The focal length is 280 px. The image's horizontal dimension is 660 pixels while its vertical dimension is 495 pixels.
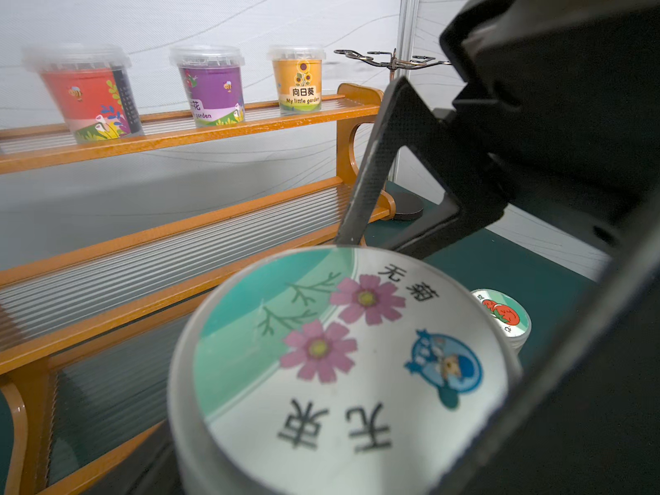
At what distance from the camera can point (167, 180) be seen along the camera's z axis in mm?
559

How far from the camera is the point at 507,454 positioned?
0.147ft

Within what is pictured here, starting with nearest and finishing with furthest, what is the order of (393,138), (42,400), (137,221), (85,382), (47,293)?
(393,138), (47,293), (42,400), (85,382), (137,221)

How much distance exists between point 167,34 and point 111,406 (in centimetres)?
51.2

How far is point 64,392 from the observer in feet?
1.24

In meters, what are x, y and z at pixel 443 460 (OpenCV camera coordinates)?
(0.021, 0.037, 0.051)

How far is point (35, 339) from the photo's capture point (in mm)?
260

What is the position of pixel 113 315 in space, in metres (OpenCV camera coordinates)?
(-0.202, 0.060, 0.276)

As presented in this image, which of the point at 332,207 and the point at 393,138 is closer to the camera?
the point at 393,138

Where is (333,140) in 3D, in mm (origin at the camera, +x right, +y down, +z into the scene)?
(13, -269, 740)

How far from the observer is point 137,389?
377 mm

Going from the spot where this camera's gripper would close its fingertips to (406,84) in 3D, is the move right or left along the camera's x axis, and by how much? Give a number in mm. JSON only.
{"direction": "right", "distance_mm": 21}

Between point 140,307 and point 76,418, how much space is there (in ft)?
0.62

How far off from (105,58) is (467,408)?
324 mm

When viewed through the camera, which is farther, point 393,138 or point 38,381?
point 38,381

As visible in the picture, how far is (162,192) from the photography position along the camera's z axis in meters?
0.56

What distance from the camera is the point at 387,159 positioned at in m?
0.10

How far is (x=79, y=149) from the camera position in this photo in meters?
0.23

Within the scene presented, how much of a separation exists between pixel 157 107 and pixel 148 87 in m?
0.03

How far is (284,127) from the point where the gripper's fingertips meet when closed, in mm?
282

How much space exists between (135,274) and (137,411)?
0.16 metres

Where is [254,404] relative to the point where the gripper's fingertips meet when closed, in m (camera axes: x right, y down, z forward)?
(-0.021, -0.017, -0.037)

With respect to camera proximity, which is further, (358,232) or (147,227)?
(147,227)

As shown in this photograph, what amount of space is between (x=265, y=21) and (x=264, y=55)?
51 mm

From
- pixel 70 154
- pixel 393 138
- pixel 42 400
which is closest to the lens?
pixel 393 138

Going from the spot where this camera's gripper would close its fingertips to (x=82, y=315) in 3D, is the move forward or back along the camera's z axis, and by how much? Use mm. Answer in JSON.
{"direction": "forward", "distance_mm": 180}

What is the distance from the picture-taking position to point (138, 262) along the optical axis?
336 millimetres
